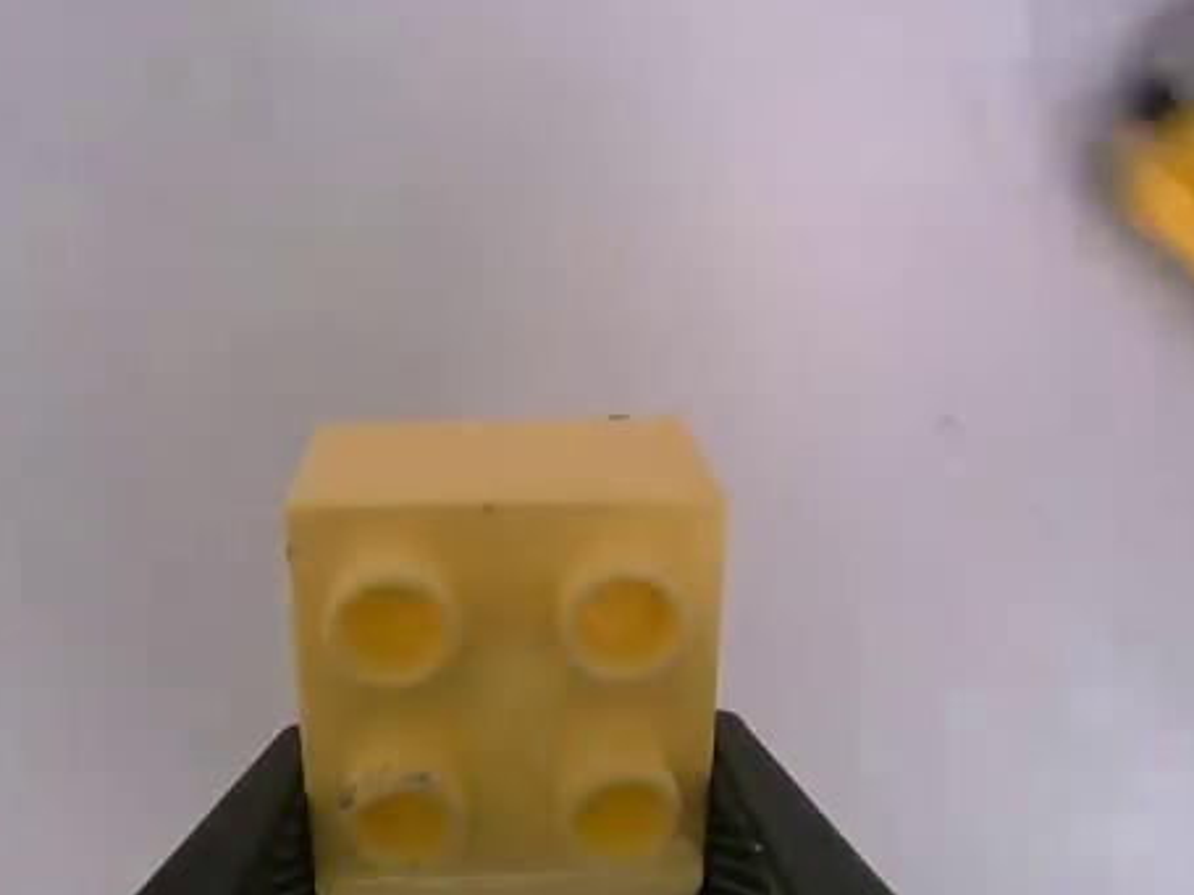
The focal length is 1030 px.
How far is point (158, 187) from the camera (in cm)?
17.7
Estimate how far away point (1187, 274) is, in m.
0.168
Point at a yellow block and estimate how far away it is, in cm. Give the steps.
Location: (510, 583)
Opposite edges: (299, 676), (716, 659)
Size in pixels = √((716 - 299)² + (676 - 659)²) = 417 px
True size ≈ 3.3 cm
Distance from the camera = focal length × true size / size in pixels = 1030 × 3.3 / 417 = 8.2 cm
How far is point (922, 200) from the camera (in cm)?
16.8
